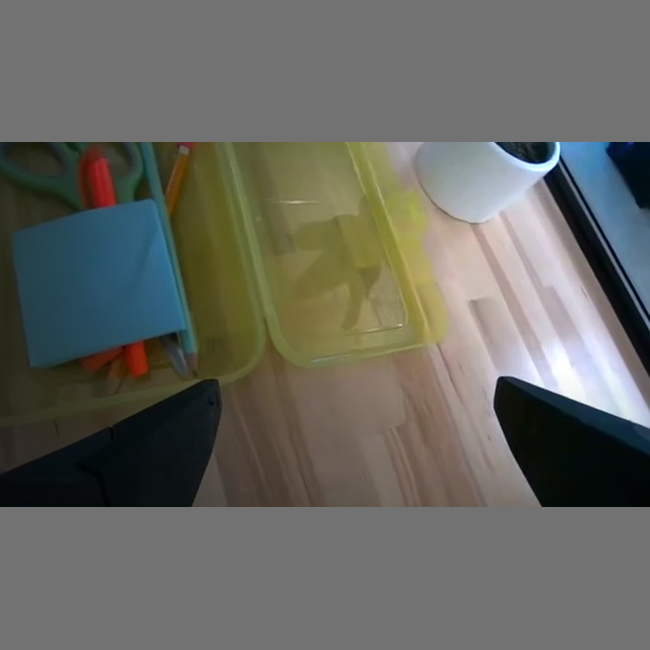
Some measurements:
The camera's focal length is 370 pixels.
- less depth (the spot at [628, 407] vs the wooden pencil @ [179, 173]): The wooden pencil @ [179, 173].
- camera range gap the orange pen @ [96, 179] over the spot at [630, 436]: 15 centimeters.
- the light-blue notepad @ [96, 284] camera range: 19 centimeters.
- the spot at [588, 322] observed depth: 36 centimeters.
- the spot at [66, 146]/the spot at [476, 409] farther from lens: The spot at [476, 409].
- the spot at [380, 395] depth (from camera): 26 centimeters.
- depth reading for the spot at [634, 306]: 37 centimeters.
